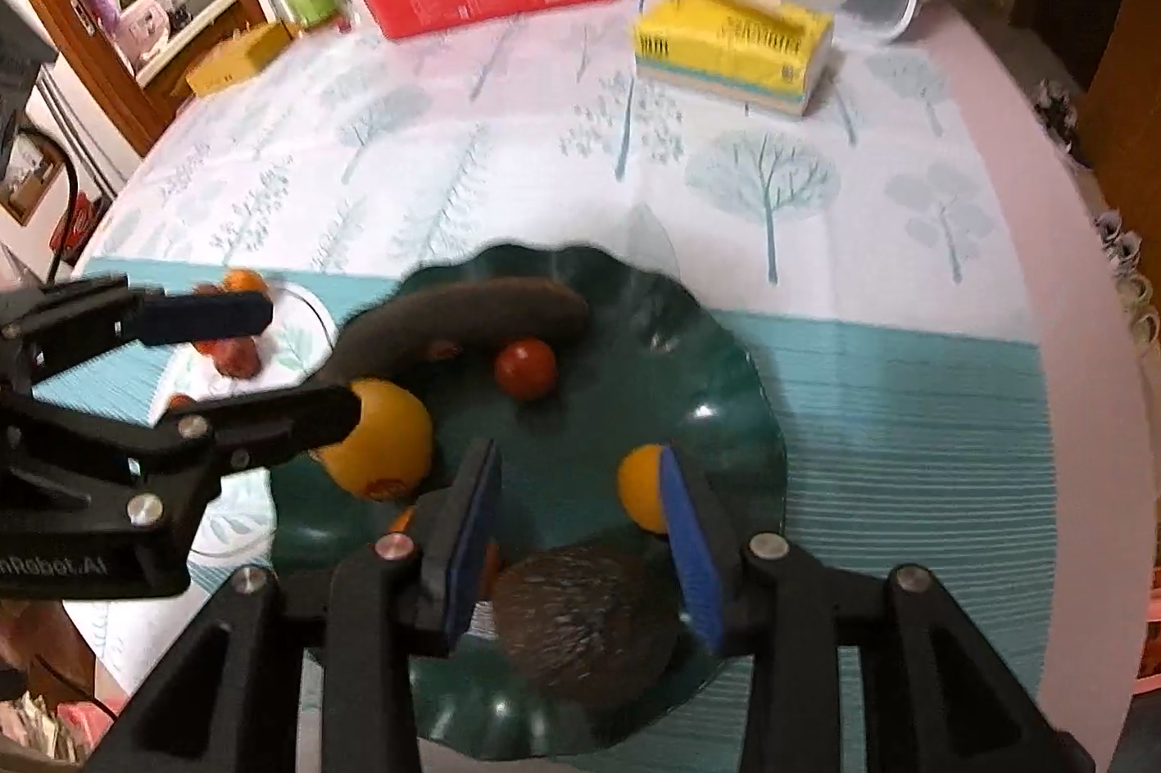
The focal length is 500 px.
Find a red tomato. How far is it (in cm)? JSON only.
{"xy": [524, 368], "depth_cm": 21.9}
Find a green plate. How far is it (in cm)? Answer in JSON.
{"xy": [656, 372], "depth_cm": 22.5}
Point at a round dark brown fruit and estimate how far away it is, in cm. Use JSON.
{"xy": [583, 619], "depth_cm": 13.6}
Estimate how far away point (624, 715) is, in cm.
14.1
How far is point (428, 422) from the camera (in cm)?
21.3
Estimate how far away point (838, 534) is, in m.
0.181
